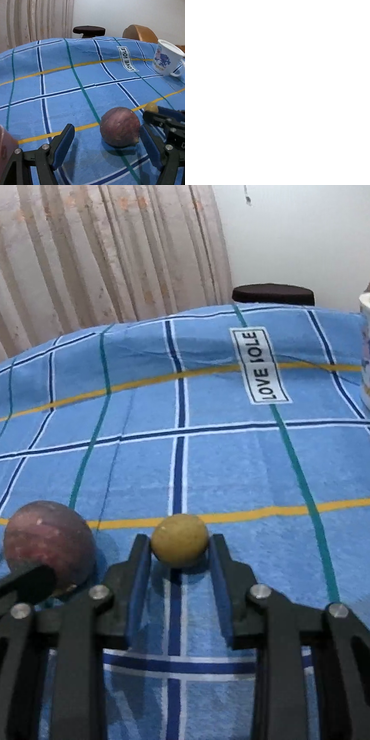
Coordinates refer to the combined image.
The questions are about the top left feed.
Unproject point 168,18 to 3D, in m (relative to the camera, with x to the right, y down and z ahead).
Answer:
(1.680, -1.797, 1.537)

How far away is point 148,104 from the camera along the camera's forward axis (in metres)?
0.149

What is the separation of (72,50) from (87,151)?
22.4cm

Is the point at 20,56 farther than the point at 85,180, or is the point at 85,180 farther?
the point at 20,56

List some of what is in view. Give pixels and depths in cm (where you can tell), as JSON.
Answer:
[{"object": "white printed mug", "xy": [167, 60], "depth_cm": 23.8}, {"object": "pink box", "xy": [0, 144]}, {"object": "dark red fruit", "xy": [120, 126], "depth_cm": 10.2}, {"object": "blue checked tablecloth", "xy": [53, 85], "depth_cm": 20.5}, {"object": "small yellow fruit", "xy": [151, 107], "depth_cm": 14.4}]

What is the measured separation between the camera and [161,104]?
177 millimetres

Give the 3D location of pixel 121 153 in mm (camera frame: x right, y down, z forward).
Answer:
(36, 78, 117)

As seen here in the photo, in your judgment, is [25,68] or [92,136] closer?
[92,136]

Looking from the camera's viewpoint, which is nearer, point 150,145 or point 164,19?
point 150,145

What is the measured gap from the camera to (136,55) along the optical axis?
29.9 centimetres

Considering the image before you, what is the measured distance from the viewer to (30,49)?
0.224 m

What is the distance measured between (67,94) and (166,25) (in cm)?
279.8

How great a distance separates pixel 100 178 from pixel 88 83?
0.558 feet

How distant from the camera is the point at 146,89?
0.695 ft

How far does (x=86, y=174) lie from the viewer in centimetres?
9.6

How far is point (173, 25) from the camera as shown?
1.591 meters

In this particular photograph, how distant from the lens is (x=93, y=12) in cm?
184.9

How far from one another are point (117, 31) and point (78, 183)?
2587 millimetres
